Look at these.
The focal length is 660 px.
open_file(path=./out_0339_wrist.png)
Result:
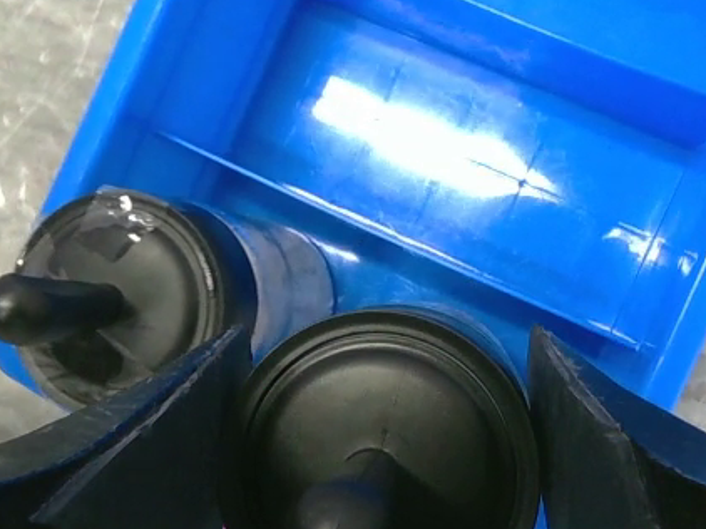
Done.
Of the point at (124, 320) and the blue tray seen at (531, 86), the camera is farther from the blue tray seen at (531, 86).
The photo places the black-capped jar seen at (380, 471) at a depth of 11.3 cm.
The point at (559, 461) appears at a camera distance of 11.4 cm.
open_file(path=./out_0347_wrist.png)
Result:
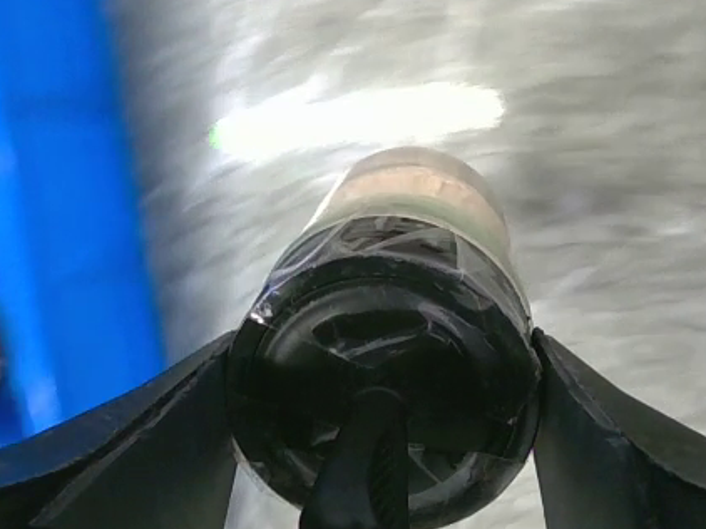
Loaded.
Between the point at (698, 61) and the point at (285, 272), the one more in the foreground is the point at (285, 272).
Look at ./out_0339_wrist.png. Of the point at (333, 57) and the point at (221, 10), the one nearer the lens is the point at (221, 10).
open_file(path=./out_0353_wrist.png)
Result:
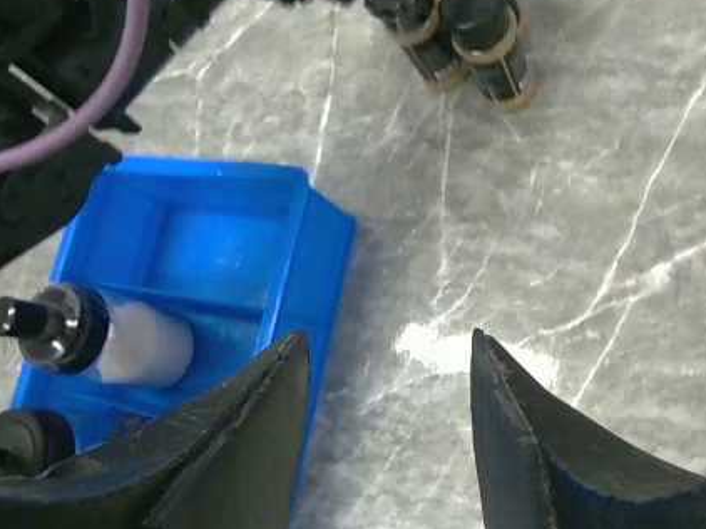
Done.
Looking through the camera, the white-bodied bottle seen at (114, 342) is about 45.4 cm away.
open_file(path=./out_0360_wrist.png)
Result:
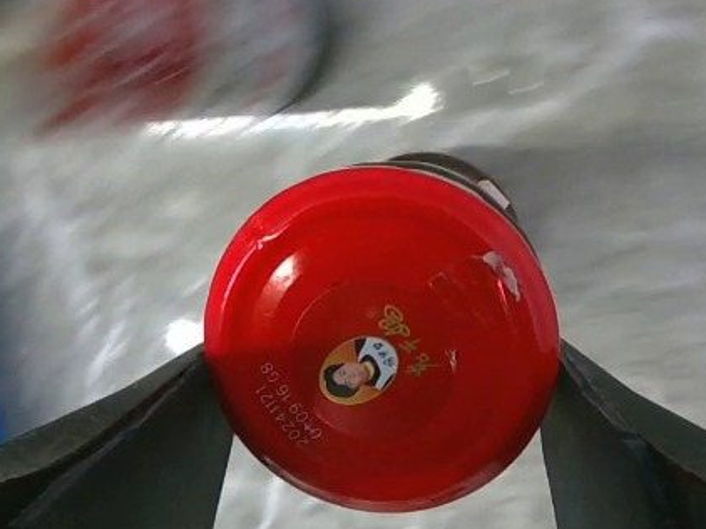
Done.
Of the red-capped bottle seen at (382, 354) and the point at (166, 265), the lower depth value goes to the red-capped bottle seen at (382, 354).
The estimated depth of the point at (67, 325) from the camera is 33.8 cm.
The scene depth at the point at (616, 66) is 22.7 cm.
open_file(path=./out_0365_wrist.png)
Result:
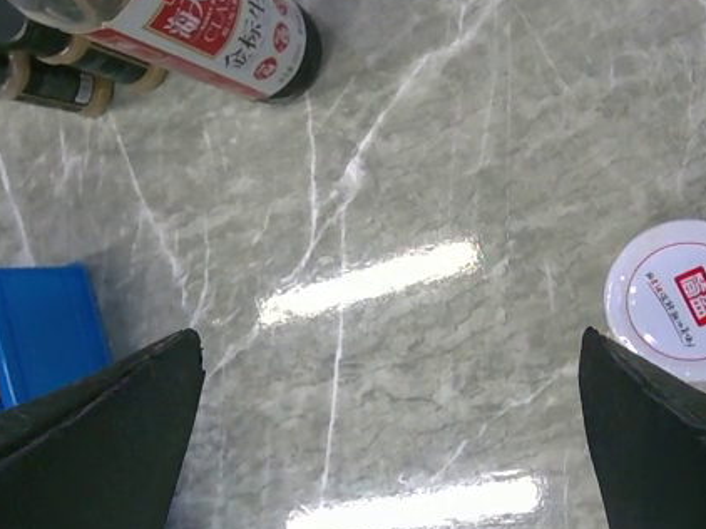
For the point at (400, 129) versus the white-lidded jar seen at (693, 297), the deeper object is the point at (400, 129).
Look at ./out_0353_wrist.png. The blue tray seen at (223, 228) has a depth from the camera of 54.3 cm.
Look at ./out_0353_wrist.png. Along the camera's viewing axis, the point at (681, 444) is 36.4 cm out.
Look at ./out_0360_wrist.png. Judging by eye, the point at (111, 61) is 29.2 cm from the camera.
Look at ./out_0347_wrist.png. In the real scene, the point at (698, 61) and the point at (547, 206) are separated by 8.2 cm, point to point.
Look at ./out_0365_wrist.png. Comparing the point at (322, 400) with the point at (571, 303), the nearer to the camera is the point at (571, 303).
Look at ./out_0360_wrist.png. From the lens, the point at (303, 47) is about 26.2 cm away.
